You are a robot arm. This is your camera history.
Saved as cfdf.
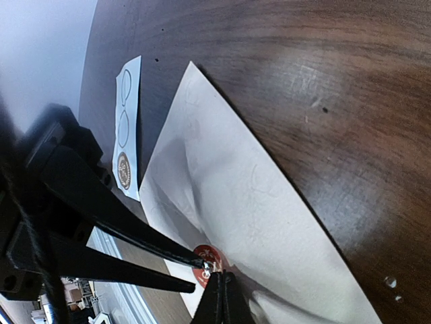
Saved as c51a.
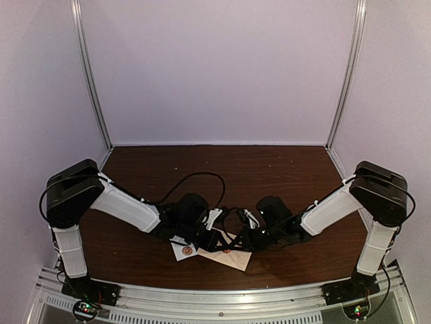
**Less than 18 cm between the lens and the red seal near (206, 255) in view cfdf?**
Yes

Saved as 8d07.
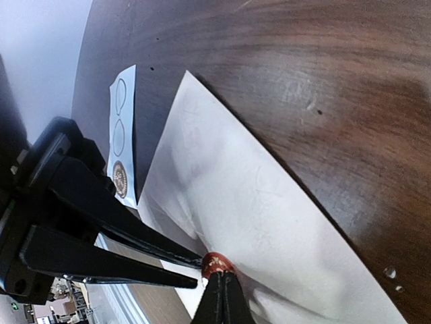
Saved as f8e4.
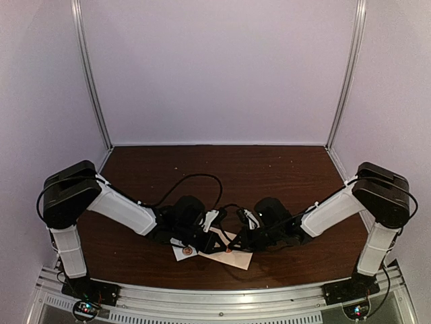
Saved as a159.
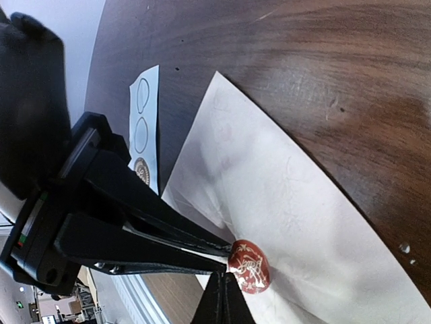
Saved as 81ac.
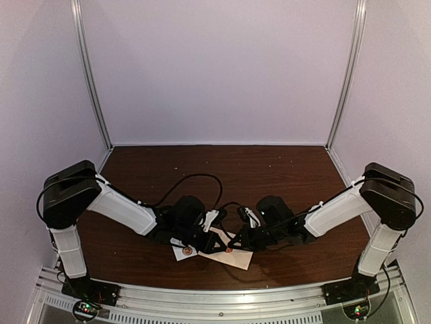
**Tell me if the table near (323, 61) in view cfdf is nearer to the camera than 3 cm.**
No

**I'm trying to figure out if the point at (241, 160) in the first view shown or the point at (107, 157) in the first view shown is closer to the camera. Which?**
The point at (241, 160) in the first view shown

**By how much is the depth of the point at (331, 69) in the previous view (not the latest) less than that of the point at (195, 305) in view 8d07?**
4.3 cm

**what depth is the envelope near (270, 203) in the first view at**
About 7.6 cm

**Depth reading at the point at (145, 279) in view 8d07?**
About 8.5 cm

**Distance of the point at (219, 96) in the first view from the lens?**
About 9.3 cm

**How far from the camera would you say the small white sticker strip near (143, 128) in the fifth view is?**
About 19.4 cm

